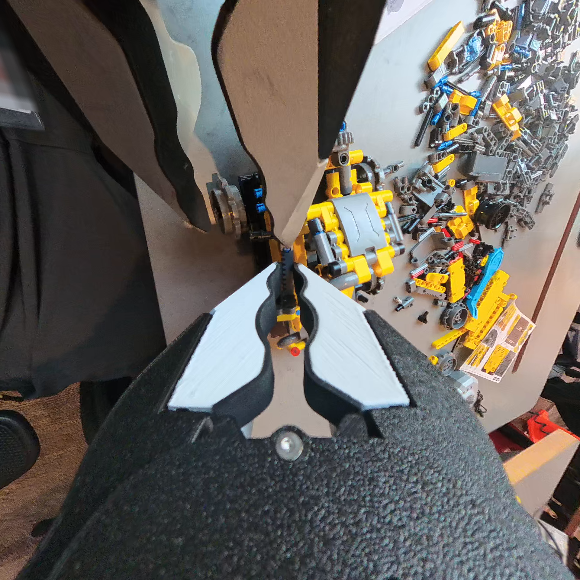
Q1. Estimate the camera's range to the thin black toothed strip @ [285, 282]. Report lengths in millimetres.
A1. The camera is 141 millimetres from the thin black toothed strip @ [285, 282].

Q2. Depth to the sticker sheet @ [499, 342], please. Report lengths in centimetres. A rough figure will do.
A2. 41 centimetres, roughly.

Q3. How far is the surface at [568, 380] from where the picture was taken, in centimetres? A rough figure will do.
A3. Roughly 227 centimetres from the viewpoint.

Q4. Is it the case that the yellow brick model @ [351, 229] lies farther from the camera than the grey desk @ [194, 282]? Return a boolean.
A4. False

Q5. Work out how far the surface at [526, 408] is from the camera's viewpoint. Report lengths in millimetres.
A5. Roughly 575 millimetres from the viewpoint.

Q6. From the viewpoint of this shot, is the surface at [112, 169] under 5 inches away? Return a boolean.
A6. False

